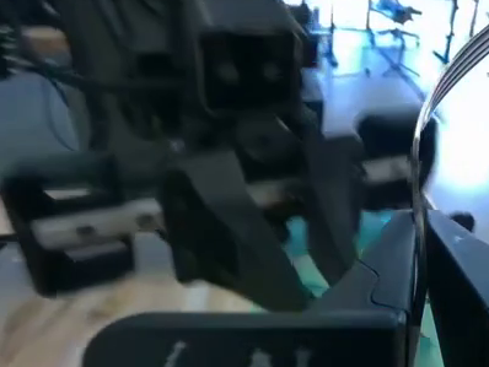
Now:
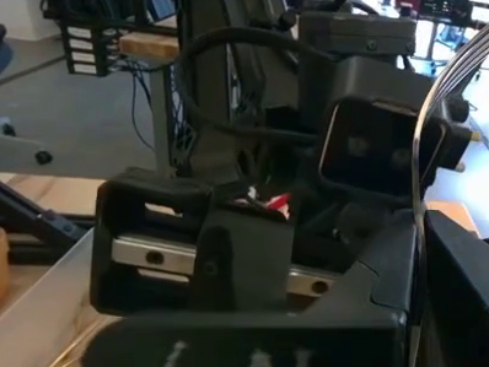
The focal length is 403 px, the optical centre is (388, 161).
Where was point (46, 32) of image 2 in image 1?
out of view
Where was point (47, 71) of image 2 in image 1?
out of view
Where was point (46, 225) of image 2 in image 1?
out of view
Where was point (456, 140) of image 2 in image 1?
moved
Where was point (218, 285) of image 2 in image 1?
moved
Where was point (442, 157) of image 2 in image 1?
moved
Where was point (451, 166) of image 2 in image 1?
moved
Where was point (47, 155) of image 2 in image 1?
out of view
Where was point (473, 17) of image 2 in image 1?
out of view
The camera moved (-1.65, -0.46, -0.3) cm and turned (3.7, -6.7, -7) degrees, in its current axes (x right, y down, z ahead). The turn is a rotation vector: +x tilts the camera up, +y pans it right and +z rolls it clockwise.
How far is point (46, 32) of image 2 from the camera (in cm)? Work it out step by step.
In image 1: out of view, so can't triangulate
Depth by eye: about 361.4 cm
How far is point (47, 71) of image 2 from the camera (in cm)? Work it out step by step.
In image 1: out of view, so can't triangulate
Depth by eye: about 309.2 cm
